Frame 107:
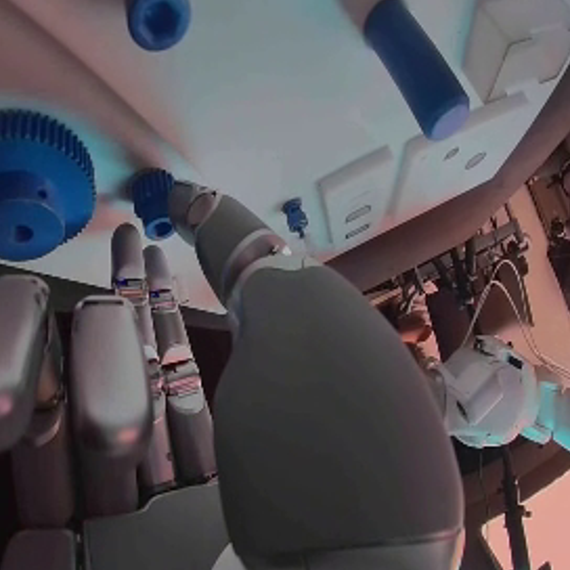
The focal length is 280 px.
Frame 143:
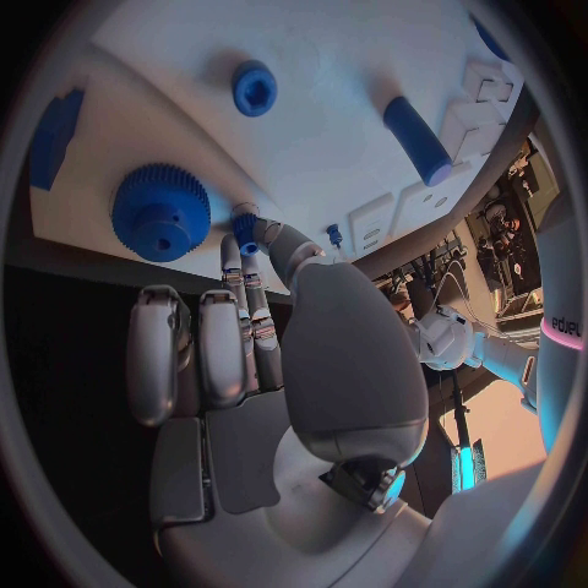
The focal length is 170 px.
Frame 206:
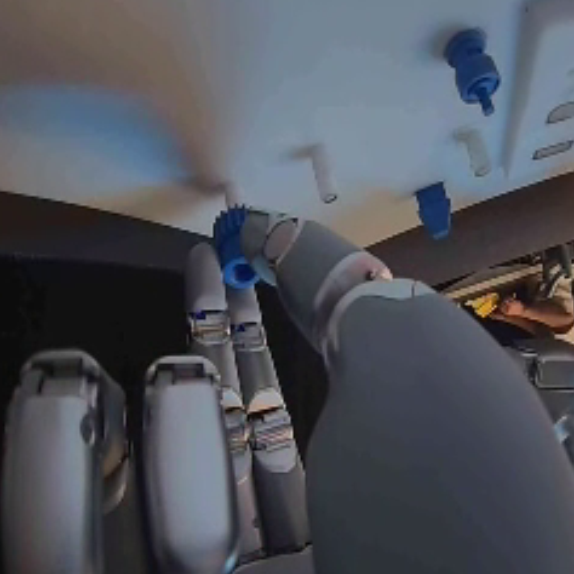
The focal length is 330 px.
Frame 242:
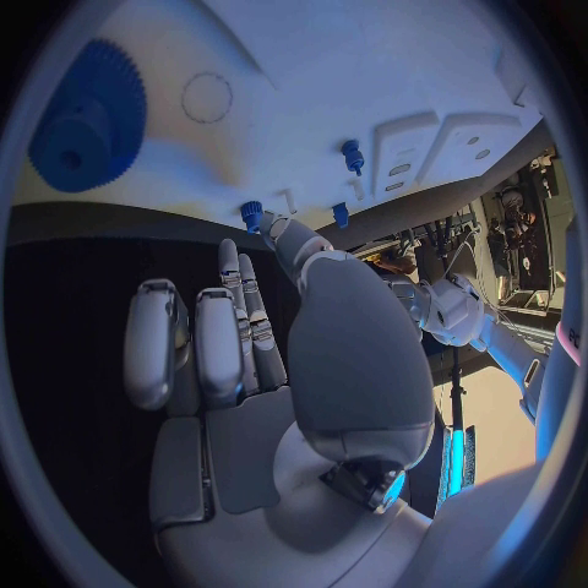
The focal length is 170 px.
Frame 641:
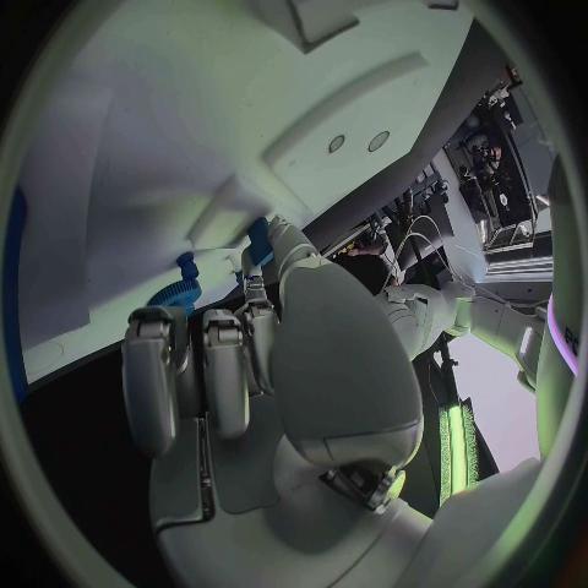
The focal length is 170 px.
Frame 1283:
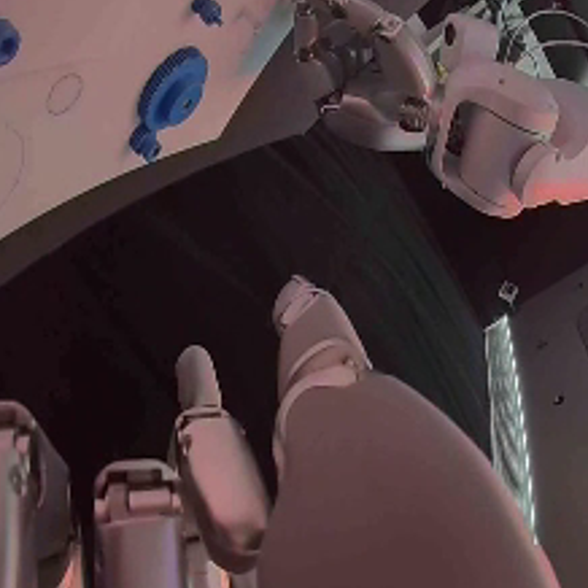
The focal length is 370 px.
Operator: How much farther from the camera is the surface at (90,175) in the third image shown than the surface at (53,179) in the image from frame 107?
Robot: 3.5 cm
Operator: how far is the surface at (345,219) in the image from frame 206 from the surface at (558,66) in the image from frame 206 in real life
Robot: 14.5 cm
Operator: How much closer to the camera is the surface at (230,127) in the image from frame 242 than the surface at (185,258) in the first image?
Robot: 12.8 cm
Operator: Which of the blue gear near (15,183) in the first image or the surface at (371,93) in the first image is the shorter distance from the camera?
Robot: The blue gear near (15,183) in the first image
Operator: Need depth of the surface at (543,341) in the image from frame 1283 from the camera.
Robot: 200.3 cm
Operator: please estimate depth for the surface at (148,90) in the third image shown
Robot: 8.7 cm
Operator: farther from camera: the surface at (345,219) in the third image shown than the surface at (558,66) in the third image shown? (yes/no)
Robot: Yes
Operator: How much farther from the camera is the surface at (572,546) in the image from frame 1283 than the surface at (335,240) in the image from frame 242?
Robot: 65.9 cm
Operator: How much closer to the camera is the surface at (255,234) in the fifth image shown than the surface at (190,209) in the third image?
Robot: 2.5 cm
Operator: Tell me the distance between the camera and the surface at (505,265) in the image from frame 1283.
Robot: 232.7 cm
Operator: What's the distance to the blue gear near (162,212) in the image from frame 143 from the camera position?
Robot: 6.6 cm
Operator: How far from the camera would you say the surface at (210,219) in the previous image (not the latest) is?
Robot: 9.3 cm
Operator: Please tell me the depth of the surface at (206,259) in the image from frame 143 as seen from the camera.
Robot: 15.0 cm
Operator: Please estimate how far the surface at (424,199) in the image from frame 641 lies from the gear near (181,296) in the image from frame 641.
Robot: 154.7 cm
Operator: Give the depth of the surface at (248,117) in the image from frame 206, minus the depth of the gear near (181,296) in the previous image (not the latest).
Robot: -3.4 cm
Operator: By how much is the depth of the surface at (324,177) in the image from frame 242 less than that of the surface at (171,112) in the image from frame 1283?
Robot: 13.2 cm
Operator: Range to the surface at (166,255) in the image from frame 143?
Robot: 8.7 cm
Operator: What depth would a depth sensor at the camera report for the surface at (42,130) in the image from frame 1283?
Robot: 19.1 cm
